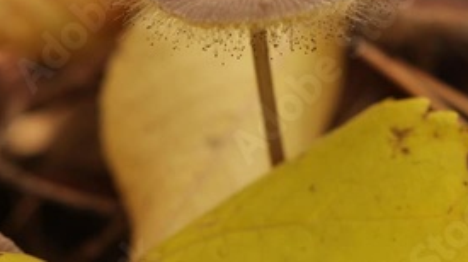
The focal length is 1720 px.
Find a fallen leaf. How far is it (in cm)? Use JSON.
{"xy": [409, 201], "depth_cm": 14.3}
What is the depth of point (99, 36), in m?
0.200
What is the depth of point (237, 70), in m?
0.177
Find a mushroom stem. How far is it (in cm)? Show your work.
Position in the image: (268, 96)
Edges: (257, 29), (276, 165)
Span in the image = √((276 - 257)² + (165 - 29)²) = 137 px
Real span ≈ 1.2 cm
Depth = focal length × real span / span in the image = 1720 × 1.2 / 137 = 15.1 cm
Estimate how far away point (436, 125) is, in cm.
14.6
